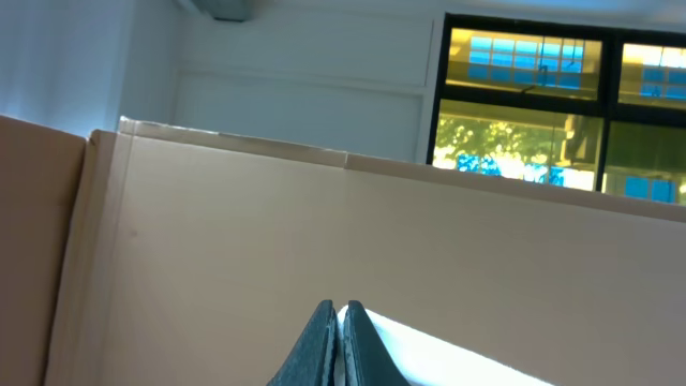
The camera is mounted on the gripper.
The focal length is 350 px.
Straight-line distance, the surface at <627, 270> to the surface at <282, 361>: 69.9 centimeters.
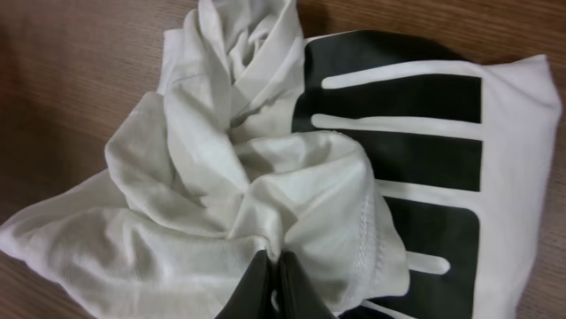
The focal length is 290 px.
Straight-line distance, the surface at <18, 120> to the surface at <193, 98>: 19.2 centimeters.
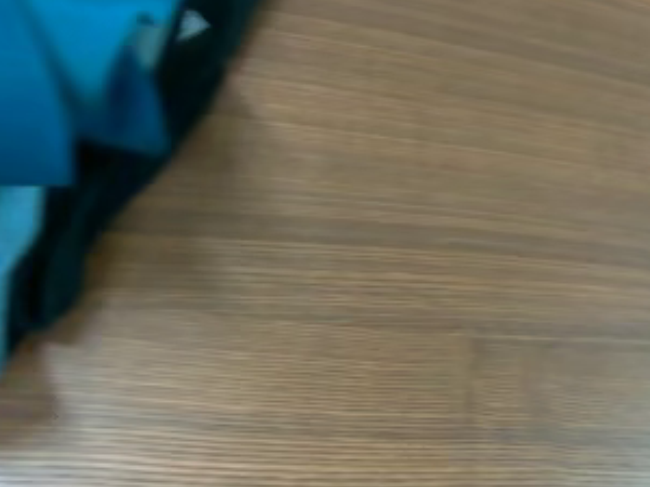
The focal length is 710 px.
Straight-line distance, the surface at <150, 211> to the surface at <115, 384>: 8.1 centimeters.
